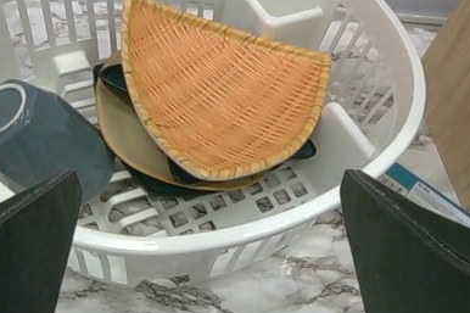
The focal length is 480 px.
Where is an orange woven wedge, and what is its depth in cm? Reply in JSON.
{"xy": [228, 98], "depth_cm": 49.4}
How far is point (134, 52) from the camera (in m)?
0.465
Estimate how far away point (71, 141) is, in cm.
38.7
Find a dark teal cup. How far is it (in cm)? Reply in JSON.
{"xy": [31, 134], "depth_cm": 35.7}
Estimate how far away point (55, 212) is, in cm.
13.0
